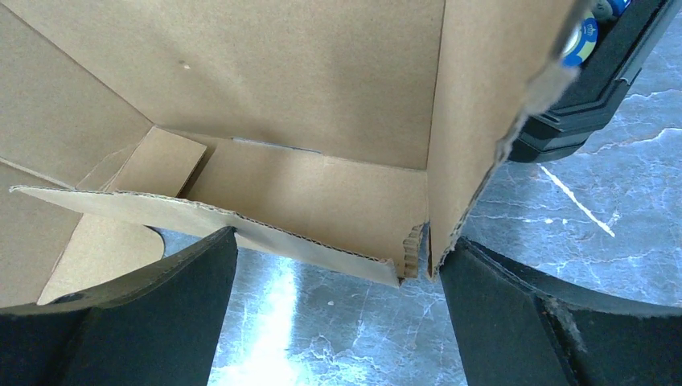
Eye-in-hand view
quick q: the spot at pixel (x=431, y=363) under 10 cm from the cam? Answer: no
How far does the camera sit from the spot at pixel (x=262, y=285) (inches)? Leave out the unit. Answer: 7.4
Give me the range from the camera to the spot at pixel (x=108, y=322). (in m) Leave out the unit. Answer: 0.066
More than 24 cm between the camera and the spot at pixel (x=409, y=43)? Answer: no
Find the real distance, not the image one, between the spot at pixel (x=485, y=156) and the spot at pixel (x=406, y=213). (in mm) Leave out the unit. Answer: 100
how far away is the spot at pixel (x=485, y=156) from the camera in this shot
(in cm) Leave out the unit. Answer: 7.8
